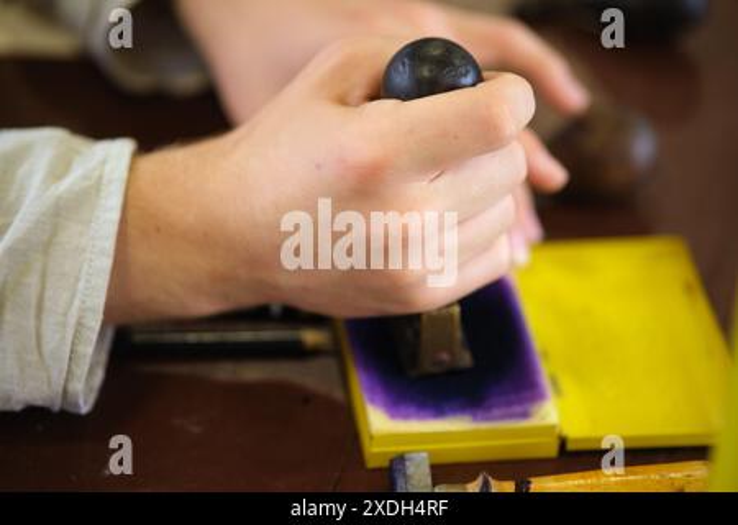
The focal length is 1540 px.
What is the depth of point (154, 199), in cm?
55.1
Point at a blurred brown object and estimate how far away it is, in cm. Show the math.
Position in the image: (605, 153)
Edge pixels: (561, 194), (646, 122)
Apparent span = √((646 − 561)² + (194 − 122)²) = 111 px
Actual span ≈ 4.8 cm
Depth = focal length × actual span ÷ apparent span = 1540 × 4.8 ÷ 111 = 66.6 cm
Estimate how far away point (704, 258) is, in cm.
63.9
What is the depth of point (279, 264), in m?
0.546
